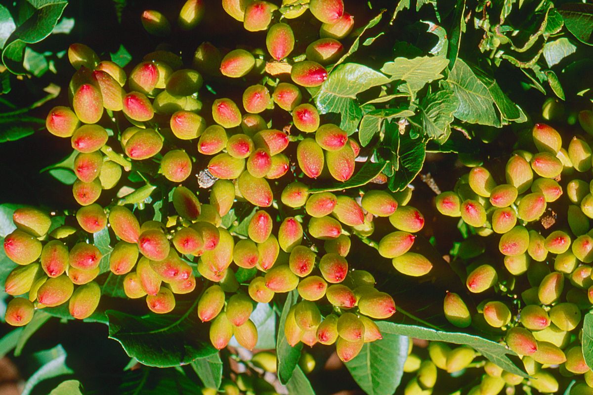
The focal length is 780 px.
The shaded leaf at x=161, y=335 is how far from the camera? Tell me briefly.
0.429 m from the camera.
Find the distance between the unripe pistachio at x=412, y=264 and the camera. Tell me briefly.
Somewhere near 0.422 m.
Please compute the straight-line distance between the unripe pistachio at x=412, y=264 and the shaded leaf at x=161, y=335. Tell me briefly.
Estimated: 0.142 m.
Can you tell how far point x=308, y=282 is from the camera? Tell me briefly.
Close to 0.403 m.
